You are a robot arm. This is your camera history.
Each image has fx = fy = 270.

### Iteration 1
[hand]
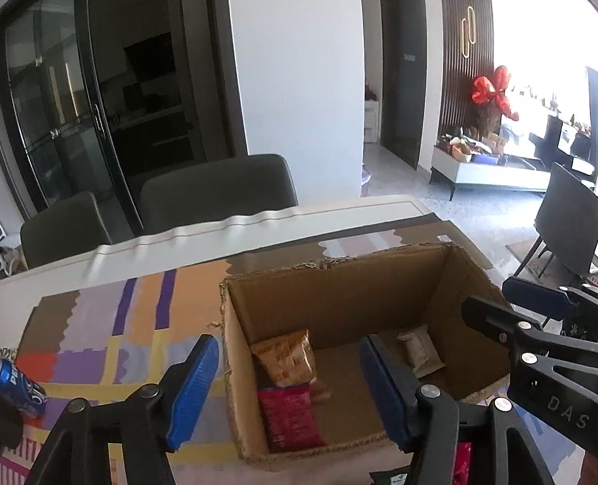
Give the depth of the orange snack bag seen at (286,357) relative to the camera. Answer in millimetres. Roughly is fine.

That's 250 mm.

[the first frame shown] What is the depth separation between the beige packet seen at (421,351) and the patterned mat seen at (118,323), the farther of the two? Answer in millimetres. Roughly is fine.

Close to 90 mm.


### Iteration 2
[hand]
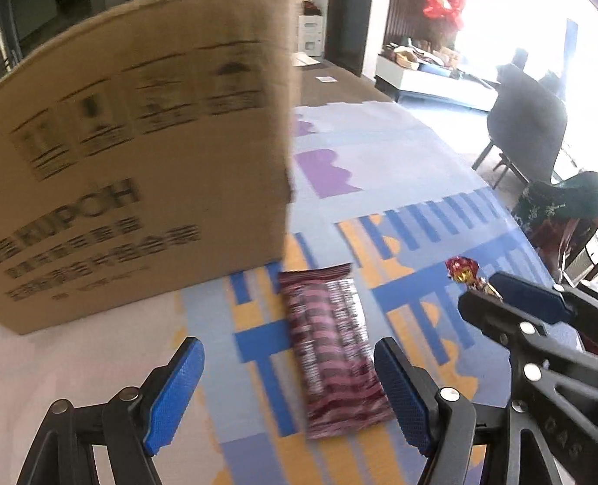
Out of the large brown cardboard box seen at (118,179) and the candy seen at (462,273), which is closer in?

The large brown cardboard box, it seems.

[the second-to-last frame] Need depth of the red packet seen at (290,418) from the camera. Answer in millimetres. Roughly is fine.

It's 221 mm away.

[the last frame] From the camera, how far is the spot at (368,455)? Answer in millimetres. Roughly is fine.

The camera is 101 mm from the spot at (368,455).

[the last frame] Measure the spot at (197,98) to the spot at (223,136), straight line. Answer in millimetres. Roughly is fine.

I get 17 mm.

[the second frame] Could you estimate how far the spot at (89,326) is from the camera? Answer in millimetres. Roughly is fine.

Depth: 131 mm.

